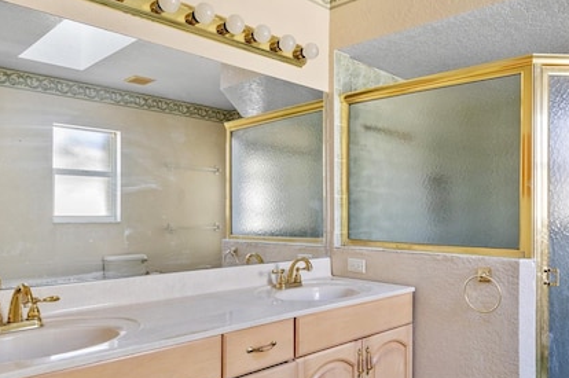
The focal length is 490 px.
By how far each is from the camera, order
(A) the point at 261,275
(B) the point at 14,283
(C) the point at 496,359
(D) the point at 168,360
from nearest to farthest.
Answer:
1. (D) the point at 168,360
2. (B) the point at 14,283
3. (C) the point at 496,359
4. (A) the point at 261,275

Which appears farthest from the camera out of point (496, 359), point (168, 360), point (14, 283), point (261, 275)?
point (261, 275)

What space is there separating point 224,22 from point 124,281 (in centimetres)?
118

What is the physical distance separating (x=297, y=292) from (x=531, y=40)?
1.71 m

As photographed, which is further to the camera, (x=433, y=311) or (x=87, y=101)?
(x=433, y=311)

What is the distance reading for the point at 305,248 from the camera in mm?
2616

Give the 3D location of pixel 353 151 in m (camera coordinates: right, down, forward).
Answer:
(0.39, -0.20, 2.69)

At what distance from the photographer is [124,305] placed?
188cm

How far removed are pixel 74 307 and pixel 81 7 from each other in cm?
107

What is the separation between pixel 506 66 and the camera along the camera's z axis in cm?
206

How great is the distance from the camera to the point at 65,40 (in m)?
1.82

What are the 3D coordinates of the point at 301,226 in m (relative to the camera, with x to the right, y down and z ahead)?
(0.10, 0.20, 2.64)

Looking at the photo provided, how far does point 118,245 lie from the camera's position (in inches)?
76.8

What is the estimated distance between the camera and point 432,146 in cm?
236

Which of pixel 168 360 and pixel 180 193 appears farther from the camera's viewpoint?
pixel 180 193

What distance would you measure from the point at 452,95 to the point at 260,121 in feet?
3.08

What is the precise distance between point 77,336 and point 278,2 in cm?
178

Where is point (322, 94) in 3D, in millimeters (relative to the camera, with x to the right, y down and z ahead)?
(212, -520, 2692)

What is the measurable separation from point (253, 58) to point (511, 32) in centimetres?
125

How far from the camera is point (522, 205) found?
77.9 inches

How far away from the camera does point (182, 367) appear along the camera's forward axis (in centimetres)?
143

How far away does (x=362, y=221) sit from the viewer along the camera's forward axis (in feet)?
8.66
